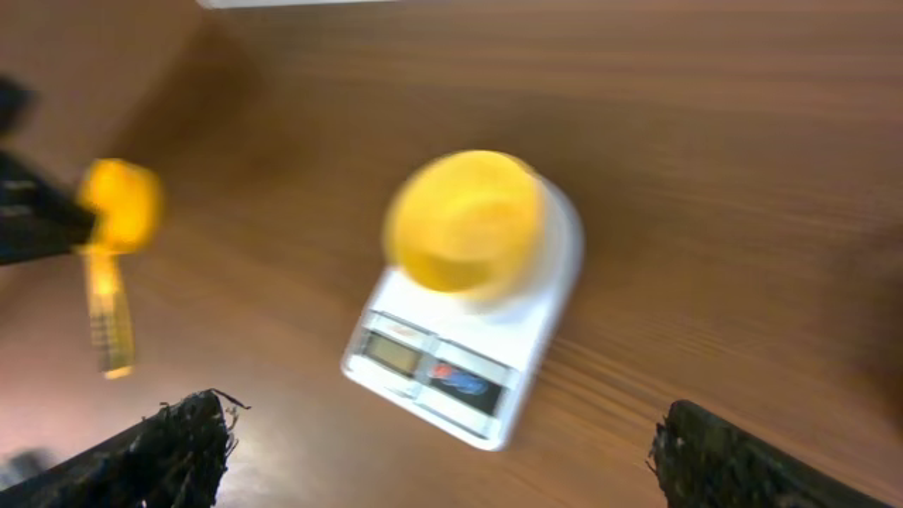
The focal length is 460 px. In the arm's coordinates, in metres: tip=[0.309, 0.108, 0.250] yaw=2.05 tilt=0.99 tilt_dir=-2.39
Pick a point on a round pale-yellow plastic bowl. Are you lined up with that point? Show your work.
Round pale-yellow plastic bowl: pixel (462, 233)
Spot straight below the gripper: (597, 483)
Gap right in the image ≈ -0.078 m
Gap up in the image ≈ 0.188 m
Image right, in the arm's axes = (cos(yaw), sin(yaw)) = (cos(2.05), sin(2.05)) = (-0.461, 0.887)
Image up, in the arm's axes = (-sin(yaw), cos(yaw)) = (-0.887, -0.461)
Move = gap right × image right + gap up × image up = -0.078 × (-0.461, 0.887) + 0.188 × (-0.887, -0.461) = (-0.131, -0.156) m
New position = tip + move = (0.309, 0.108) + (-0.131, -0.156) = (0.178, -0.048) m
Distance to move = √((-0.131)² + (-0.156)²) = 0.204 m
Lined up (within 0.02 m)? 0.204 ≥ 0.02, so no
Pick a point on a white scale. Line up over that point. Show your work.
White scale: pixel (443, 353)
Spot straight below the gripper: (597, 483)
Gap right in the image ≈ -0.103 m
Gap up in the image ≈ 0.094 m
Image right, in the arm's axes = (cos(yaw), sin(yaw)) = (cos(2.05), sin(2.05)) = (-0.461, 0.887)
Image up, in the arm's axes = (-sin(yaw), cos(yaw)) = (-0.887, -0.461)
Move = gap right × image right + gap up × image up = -0.103 × (-0.461, 0.887) + 0.094 × (-0.887, -0.461) = (-0.036, -0.135) m
New position = tip + move = (0.309, 0.108) + (-0.036, -0.135) = (0.273, -0.027) m
Distance to move = √((-0.036)² + (-0.135)²) = 0.140 m
Lined up before the move (within 0.02 m)? 0.140 ≥ 0.02, so no
